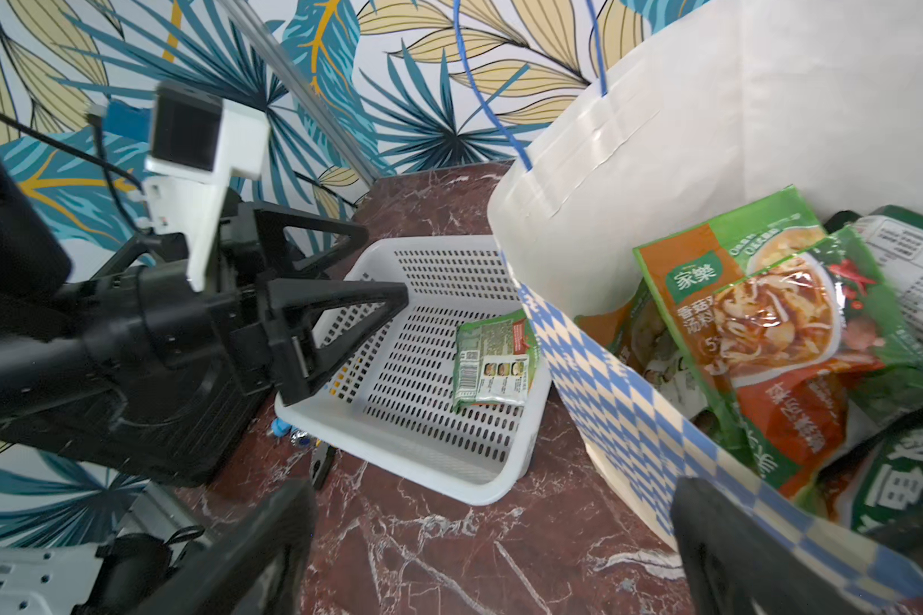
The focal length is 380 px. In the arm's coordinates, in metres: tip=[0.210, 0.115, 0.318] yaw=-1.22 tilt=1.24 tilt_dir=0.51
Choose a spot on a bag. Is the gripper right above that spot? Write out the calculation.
Bag: pixel (867, 95)
Where the gripper would land: (653, 609)
Error right in the picture: about 0.221 m
Error up in the picture: about 0.226 m
Picture right, in the arm's axes = (cos(yaw), sin(yaw)) = (cos(-1.22), sin(-1.22)) = (0.344, -0.939)
Picture up, in the arm's axes = (-sin(yaw), cos(yaw)) = (0.939, 0.344)
Move = error right * picture right + error up * picture up = 0.221 * (0.344, -0.939) + 0.226 * (0.939, 0.344) = (0.288, -0.130) m
New position = tip + move = (0.210, 0.115) + (0.288, -0.130) = (0.498, -0.015) m
Length of the move = sqrt(0.288^2 + (-0.130)^2) = 0.316 m
Lined up (within 0.02 m)? 0.316 >= 0.02, so no
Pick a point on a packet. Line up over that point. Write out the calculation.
Packet: pixel (497, 354)
Where the gripper would land: (653, 609)
Error right in the picture: about -0.126 m
Error up in the picture: about 0.240 m
Picture right, in the arm's axes = (cos(yaw), sin(yaw)) = (cos(-1.22), sin(-1.22)) = (0.344, -0.939)
Picture up, in the arm's axes = (-sin(yaw), cos(yaw)) = (0.939, 0.344)
Move = error right * picture right + error up * picture up = -0.126 * (0.344, -0.939) + 0.240 * (0.939, 0.344) = (0.182, 0.201) m
New position = tip + move = (0.210, 0.115) + (0.182, 0.201) = (0.392, 0.316) m
Length of the move = sqrt(0.182^2 + 0.201^2) = 0.271 m
Lined up before the move (within 0.02 m)? 0.271 >= 0.02, so no
